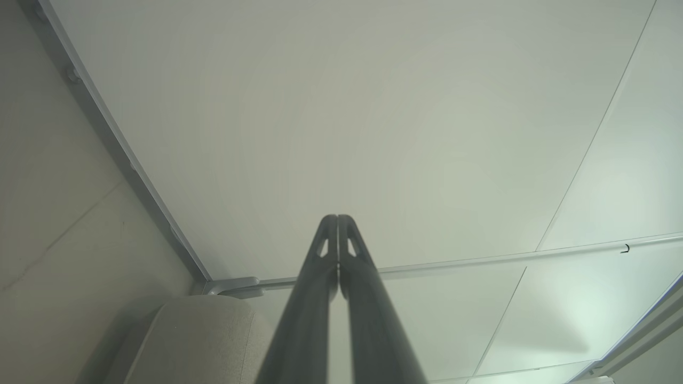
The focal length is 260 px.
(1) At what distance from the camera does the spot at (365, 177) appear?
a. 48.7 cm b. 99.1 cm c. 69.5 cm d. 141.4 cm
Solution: c
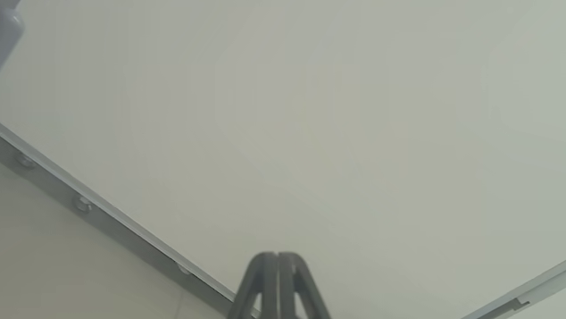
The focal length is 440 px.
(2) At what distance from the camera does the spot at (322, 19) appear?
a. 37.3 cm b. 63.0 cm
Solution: b
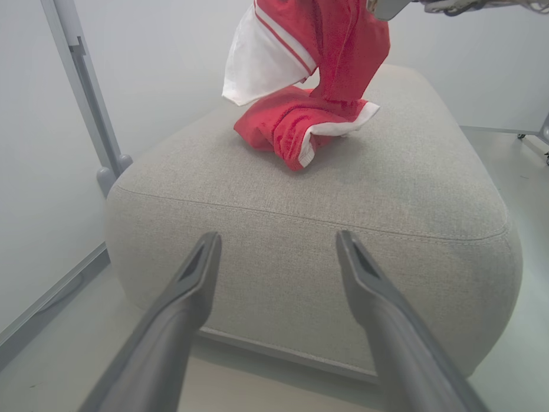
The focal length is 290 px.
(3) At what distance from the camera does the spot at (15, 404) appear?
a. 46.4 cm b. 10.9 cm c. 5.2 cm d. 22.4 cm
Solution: a
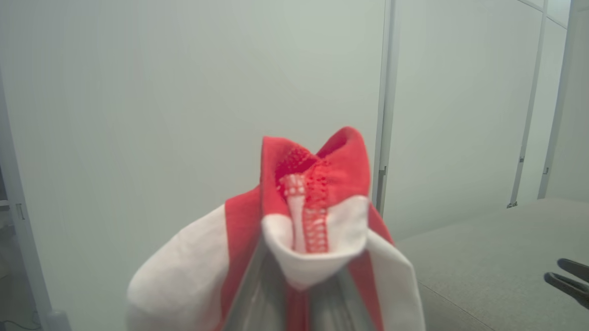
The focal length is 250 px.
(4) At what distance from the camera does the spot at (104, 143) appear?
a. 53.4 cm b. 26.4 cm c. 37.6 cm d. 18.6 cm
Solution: a
